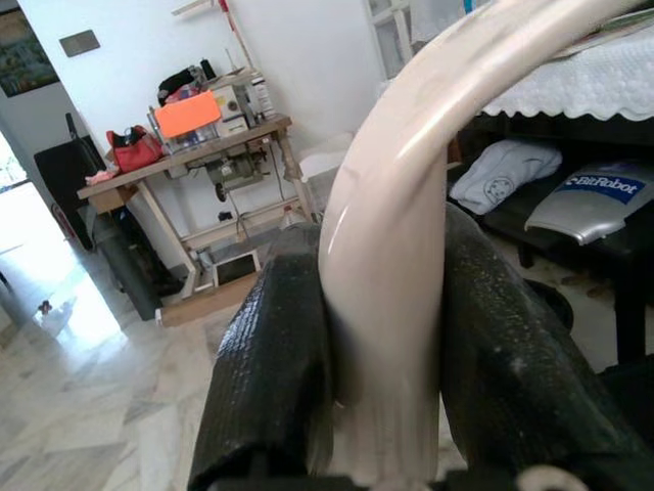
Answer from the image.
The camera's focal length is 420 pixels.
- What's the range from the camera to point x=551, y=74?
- 32.5 in.
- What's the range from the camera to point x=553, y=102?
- 33.1 in.
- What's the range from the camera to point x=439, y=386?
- 3.0 in.
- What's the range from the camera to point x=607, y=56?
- 28.0 in.
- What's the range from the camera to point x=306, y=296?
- 2.5 in.
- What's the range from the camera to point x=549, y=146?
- 39.3 in.
